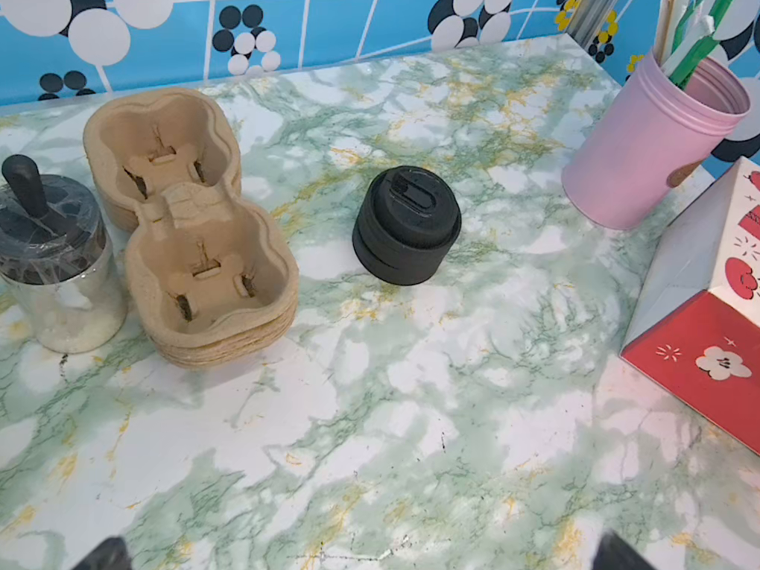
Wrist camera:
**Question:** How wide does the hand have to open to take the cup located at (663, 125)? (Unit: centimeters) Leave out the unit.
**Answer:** 10.0

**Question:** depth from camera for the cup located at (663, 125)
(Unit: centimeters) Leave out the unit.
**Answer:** 47.8

